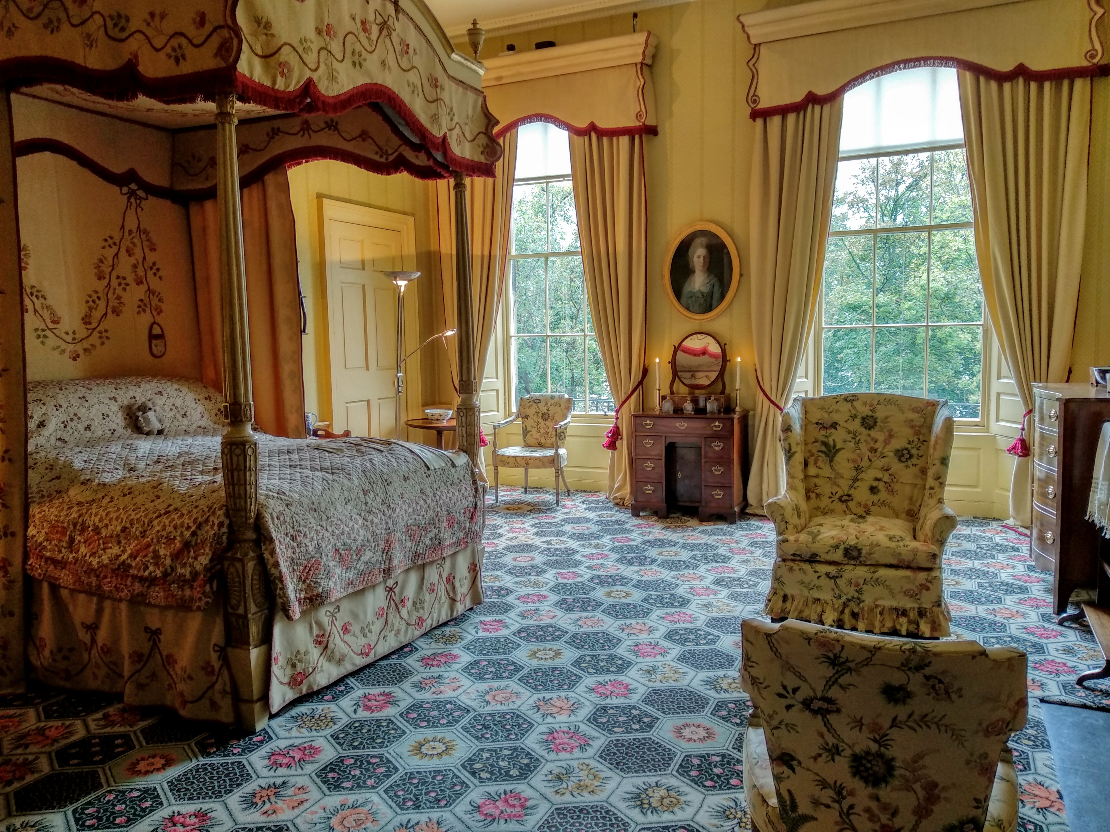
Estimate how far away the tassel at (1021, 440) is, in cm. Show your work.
Edge pixels: (1031, 409), (1009, 455)
Actual size ≈ 34.3 cm
Size in pixels = √((1031 - 1009)² + (455 - 409)²) = 51 px
Focal length ≈ 830 px
Depth = focal length × actual size / size in pixels = 830 × 34.3 / 51 = 558.2 cm
